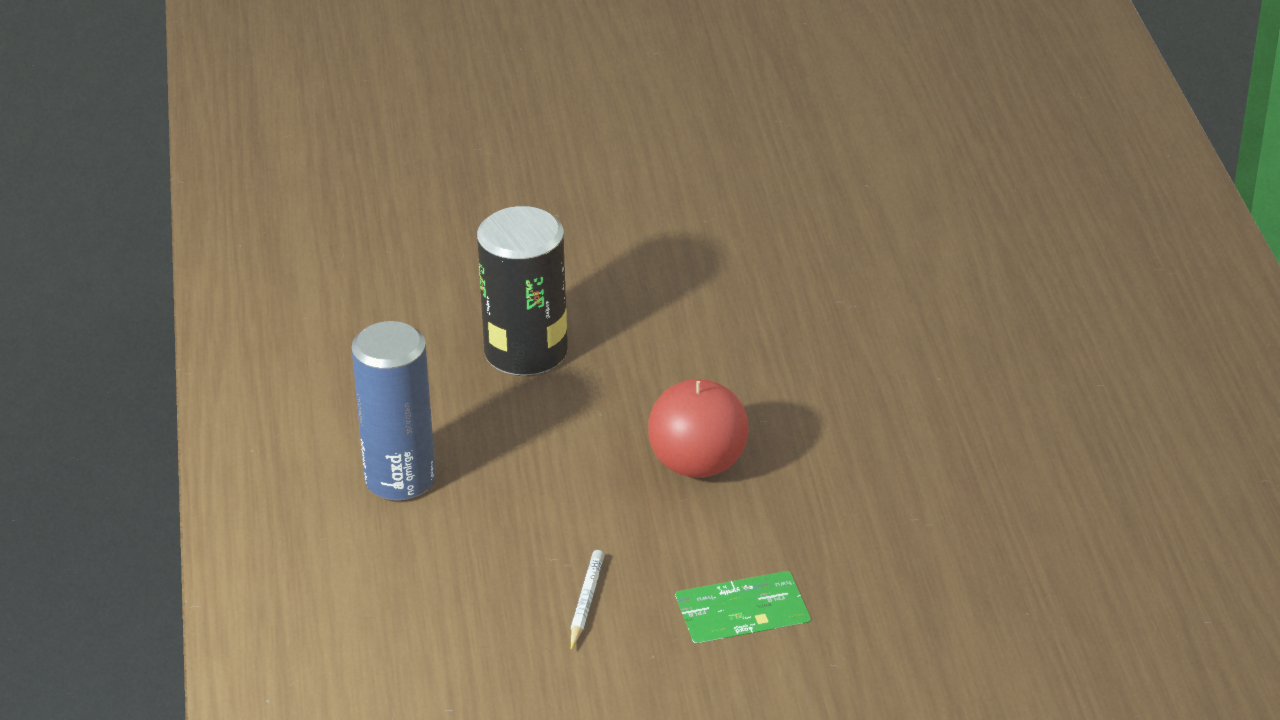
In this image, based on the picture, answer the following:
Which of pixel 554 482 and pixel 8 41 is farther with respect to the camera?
pixel 8 41

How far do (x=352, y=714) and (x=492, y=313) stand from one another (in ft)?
1.26

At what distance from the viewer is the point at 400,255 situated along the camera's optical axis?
2.27 meters

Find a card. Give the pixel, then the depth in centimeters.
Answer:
[742, 607], 193.6 centimeters

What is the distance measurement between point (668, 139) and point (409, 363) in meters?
0.53

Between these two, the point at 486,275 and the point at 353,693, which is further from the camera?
the point at 486,275

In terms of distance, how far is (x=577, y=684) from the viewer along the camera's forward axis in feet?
6.17

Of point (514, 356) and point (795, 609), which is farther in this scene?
point (514, 356)

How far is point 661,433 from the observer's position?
79.27 inches

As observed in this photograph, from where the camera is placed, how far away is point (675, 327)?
2191mm

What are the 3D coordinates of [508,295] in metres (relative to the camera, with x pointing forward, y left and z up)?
(2.092, 0.101, 0.049)

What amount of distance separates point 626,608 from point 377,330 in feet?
0.88

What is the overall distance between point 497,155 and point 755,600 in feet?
1.97

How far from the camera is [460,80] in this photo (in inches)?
97.63

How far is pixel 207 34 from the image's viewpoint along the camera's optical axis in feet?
8.36

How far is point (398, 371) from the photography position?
195.0 centimetres

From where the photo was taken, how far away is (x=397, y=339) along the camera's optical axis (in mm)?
1965

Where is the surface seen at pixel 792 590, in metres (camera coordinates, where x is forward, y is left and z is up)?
(1.949, -0.109, -0.164)
